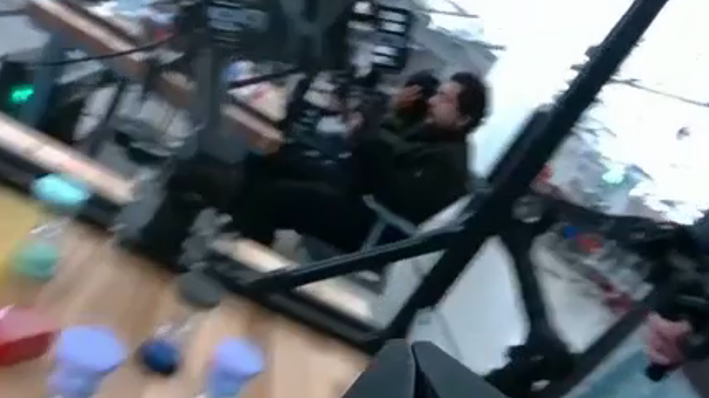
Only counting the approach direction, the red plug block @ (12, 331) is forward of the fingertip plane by 30 centimetres.
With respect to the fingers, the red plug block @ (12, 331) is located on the left.
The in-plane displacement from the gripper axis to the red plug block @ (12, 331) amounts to 29 centimetres left and 14 centimetres down.
